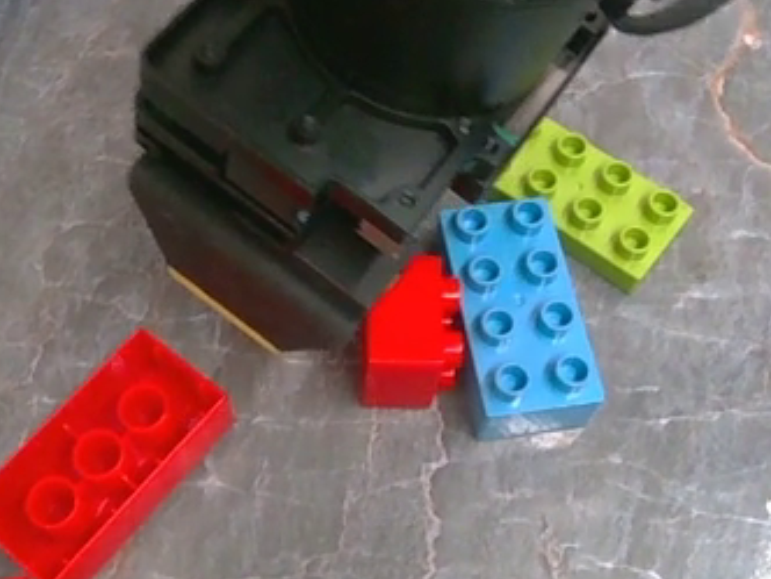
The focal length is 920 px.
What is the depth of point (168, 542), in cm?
24.1
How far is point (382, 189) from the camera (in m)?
0.167
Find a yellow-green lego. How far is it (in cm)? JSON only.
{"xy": [621, 222], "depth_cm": 27.0}
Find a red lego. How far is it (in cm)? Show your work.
Position in the image: (145, 419)
Edges: (12, 557), (191, 368)
Apparent size = sqrt((191 - 12)^2 + (557 - 368)^2) = 260 px
Real size ≈ 6.3 cm
Depth = focal length * real size / apparent size = 920 * 6.3 / 260 = 22.3 cm
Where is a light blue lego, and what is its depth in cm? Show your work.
Position in the image: (532, 368)
Edges: (504, 203), (542, 430)
Apparent size = sqrt((542 - 504)^2 + (430 - 203)^2) = 230 px
Real size ≈ 6.5 cm
Depth = focal length * real size / apparent size = 920 * 6.5 / 230 = 26.0 cm
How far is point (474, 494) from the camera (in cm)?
24.5
